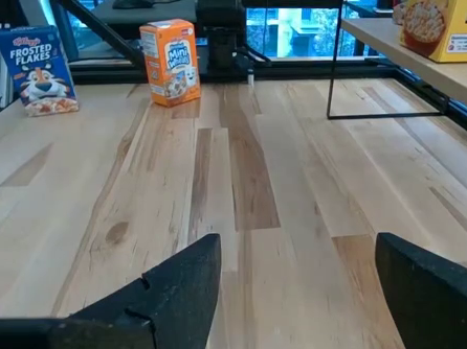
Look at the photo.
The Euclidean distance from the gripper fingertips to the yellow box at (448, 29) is 9.5 in.
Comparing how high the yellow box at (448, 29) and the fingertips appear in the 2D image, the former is higher.
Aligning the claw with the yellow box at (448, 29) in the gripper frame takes 5.0 in to the right and 3.1 in up.
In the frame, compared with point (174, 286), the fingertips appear higher.
